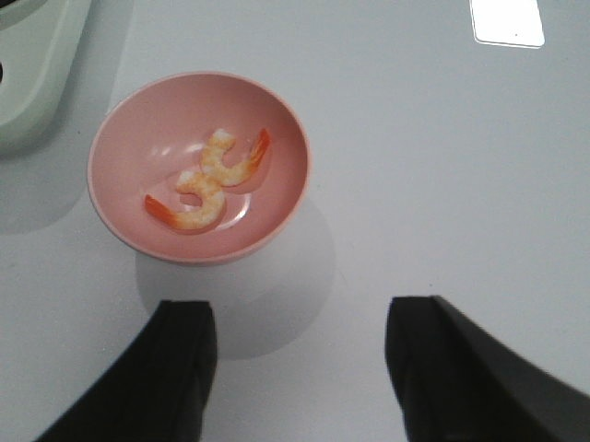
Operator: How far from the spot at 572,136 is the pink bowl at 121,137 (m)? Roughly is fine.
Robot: 0.35
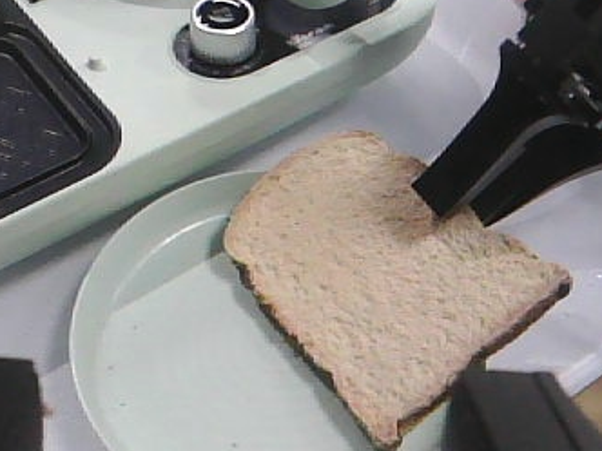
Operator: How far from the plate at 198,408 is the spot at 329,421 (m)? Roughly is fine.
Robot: 0.06
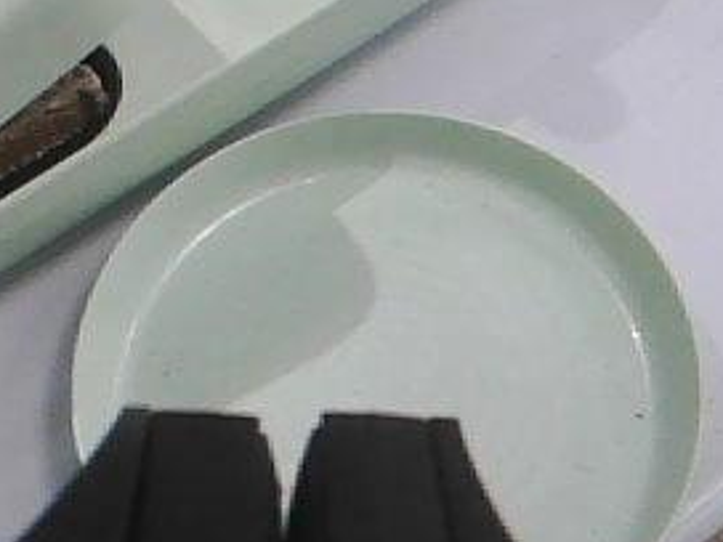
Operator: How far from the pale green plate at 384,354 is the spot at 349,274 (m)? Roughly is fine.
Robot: 0.03
